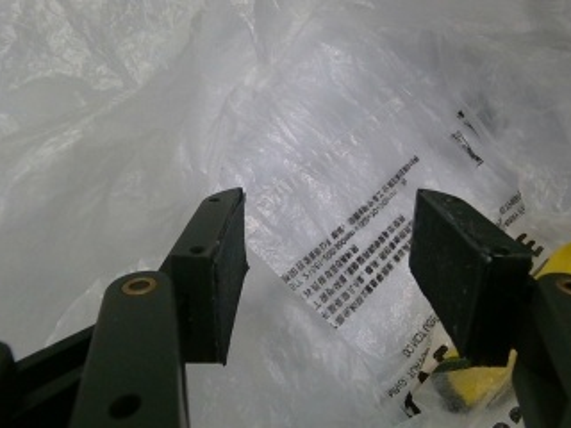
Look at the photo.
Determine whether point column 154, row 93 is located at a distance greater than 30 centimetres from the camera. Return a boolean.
False
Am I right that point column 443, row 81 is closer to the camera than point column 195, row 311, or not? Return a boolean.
False
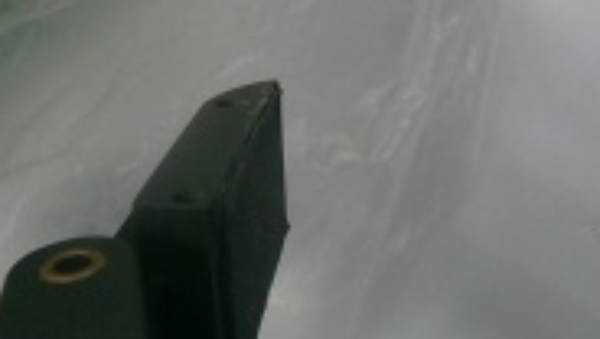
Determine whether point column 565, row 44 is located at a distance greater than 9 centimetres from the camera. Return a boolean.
True
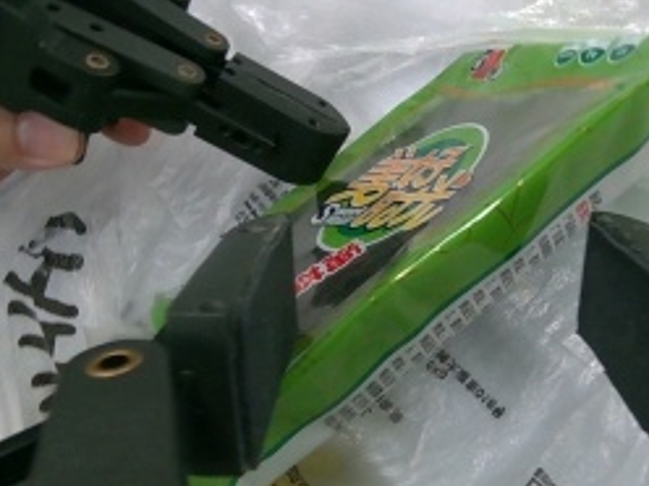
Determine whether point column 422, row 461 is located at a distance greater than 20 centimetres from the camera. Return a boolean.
False
